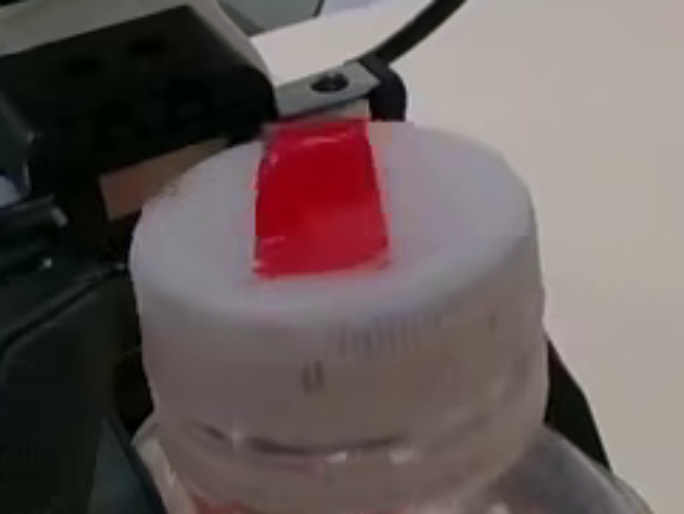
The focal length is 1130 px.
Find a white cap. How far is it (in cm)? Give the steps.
Position in the image: (353, 390)
Edge pixels: (146, 352), (539, 294)
Size in pixels = sqrt((539 - 146)**2 + (352 - 294)**2) = 397 px
True size ~ 3.9 cm
Depth = focal length * true size / size in pixels = 1130 * 3.9 / 397 = 11.1 cm
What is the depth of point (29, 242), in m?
0.159
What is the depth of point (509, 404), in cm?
11.5
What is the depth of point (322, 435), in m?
0.107
